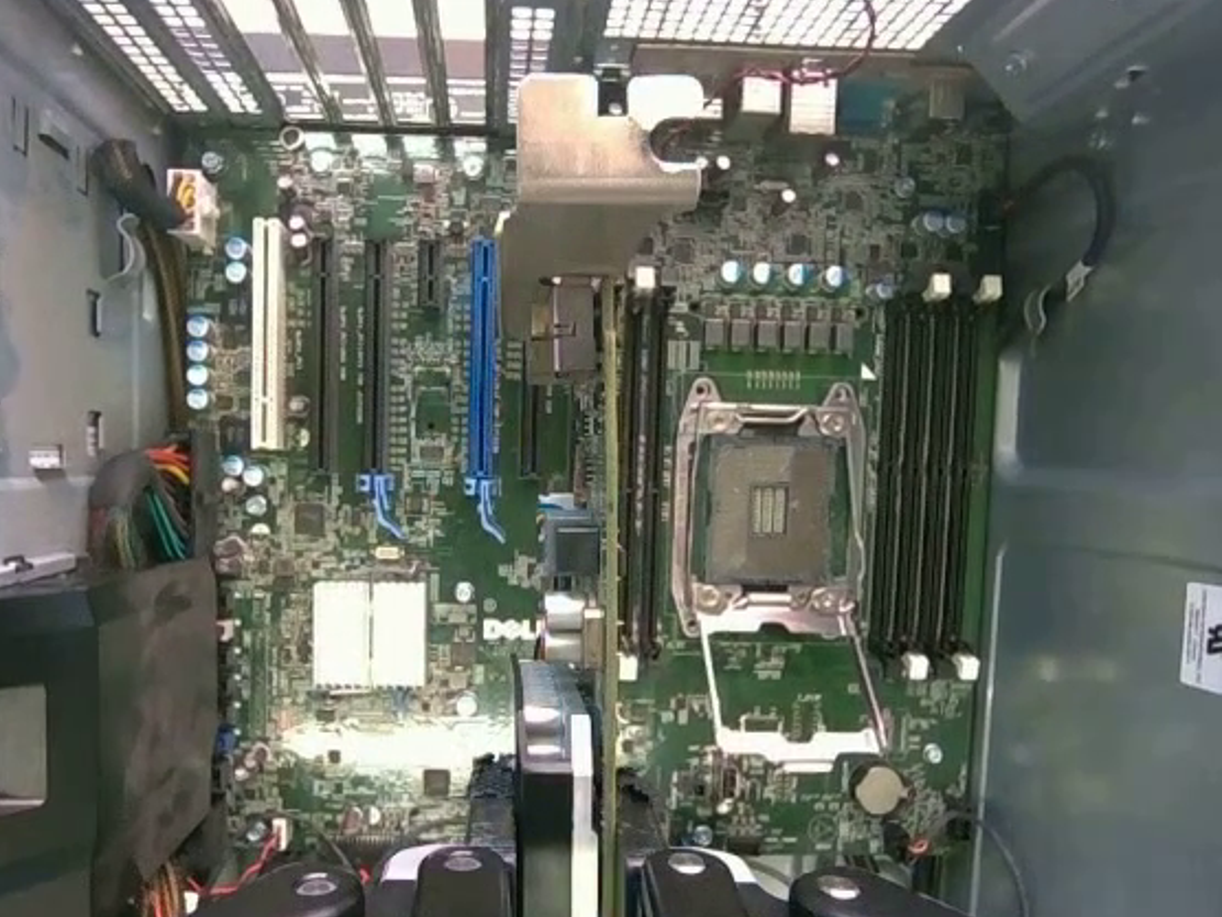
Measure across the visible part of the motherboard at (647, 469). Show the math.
Physical span ≈ 30.2 cm
Edge pixels: (223, 465), (986, 473)
Span in pixels = √((986 − 223)² + (473 − 465)²) = 763 px
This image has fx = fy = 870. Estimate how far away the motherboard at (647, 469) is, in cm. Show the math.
Depth = focal length × physical span / span in pixels = 870 × 30.2 / 763 = 34.4 cm
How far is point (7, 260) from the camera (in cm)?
22.6
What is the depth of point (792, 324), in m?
0.338
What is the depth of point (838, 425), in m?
0.342
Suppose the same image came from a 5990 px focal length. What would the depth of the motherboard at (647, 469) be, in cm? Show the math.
Depth = focal length × physical span / span in pixels = 5990 × 30.2 / 763 = 237.1 cm
